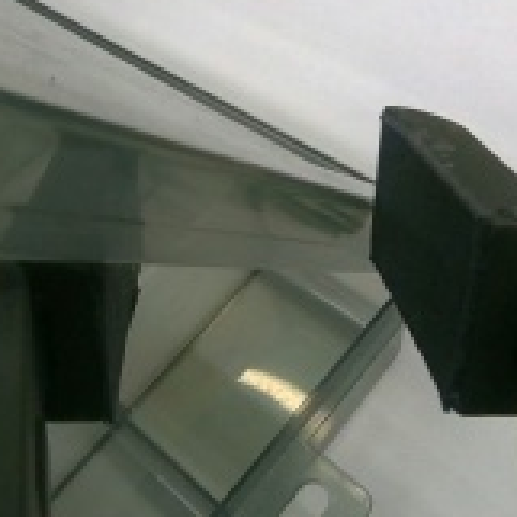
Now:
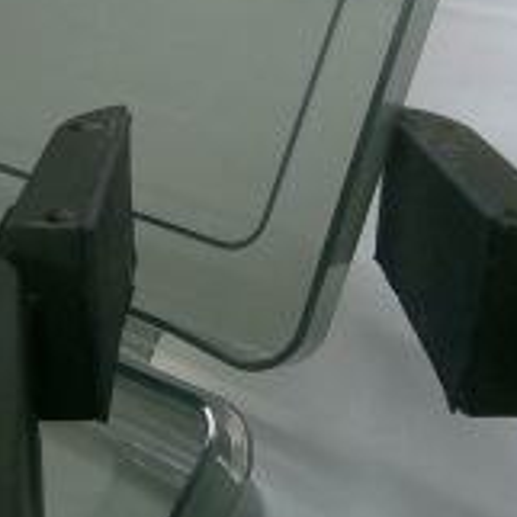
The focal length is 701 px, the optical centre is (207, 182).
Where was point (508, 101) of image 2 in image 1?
out of view
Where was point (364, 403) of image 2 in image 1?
hidden
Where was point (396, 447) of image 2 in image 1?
hidden
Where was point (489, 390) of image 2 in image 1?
on the gripper
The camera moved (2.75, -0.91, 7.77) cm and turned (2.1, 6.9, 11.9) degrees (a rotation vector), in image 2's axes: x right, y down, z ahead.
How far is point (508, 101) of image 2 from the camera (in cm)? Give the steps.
Same point in image 1: out of view, so can't triangulate
Depth by eye ≈ 14.3 cm
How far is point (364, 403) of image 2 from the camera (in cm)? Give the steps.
Same point in image 1: hidden, so can't triangulate
Depth by eye ≈ 11.6 cm
